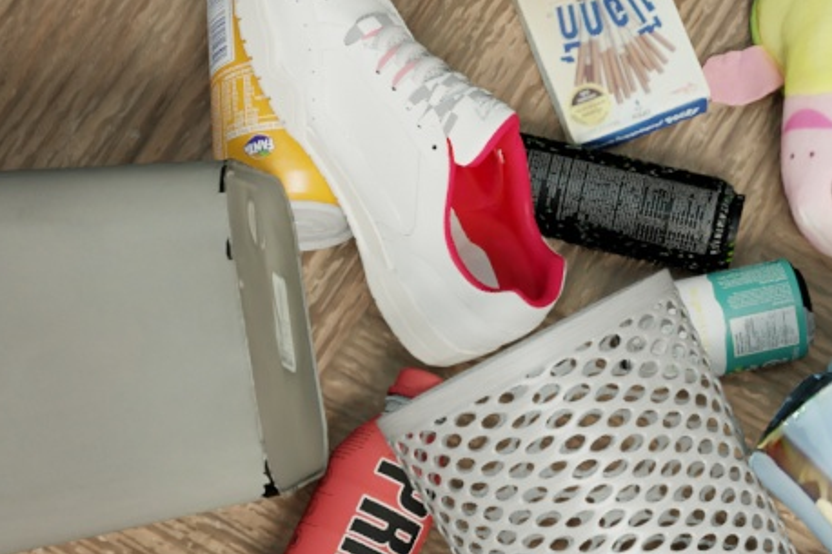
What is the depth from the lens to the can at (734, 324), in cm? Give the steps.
Opposite edges: (692, 324), (809, 299)
Actual span across the view ≈ 6.4 cm
Span in pixels = √((809 - 692)² + (324 - 299)²) = 120 px
Focal length ≈ 1670 px
Distance from the camera = focal length × actual span / span in pixels = 1670 × 6.4 / 120 = 89.1 cm
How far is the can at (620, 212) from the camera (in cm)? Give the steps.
Opposite edges: (530, 180), (738, 229)
Actual span across the view ≈ 11.5 cm
Span in pixels = √((738 - 530)² + (229 - 180)²) = 214 px
Distance from the camera = focal length × actual span / span in pixels = 1670 × 11.5 / 214 = 89.7 cm
